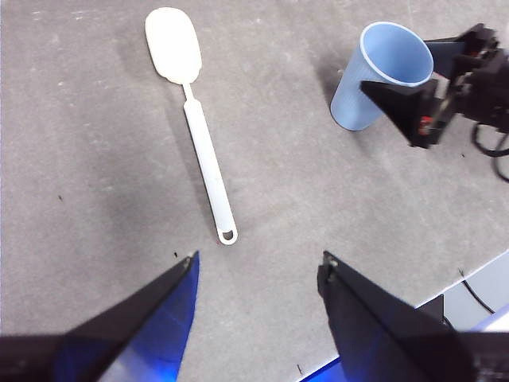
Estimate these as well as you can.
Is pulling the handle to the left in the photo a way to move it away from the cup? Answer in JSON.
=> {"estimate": "yes"}
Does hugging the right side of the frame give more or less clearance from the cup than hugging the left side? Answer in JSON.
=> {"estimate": "less"}
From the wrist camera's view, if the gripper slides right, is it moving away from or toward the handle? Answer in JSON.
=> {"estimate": "away from"}
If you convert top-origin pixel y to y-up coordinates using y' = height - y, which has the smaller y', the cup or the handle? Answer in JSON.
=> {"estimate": "the handle"}
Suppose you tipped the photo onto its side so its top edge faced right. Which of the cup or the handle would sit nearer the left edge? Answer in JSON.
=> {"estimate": "the handle"}
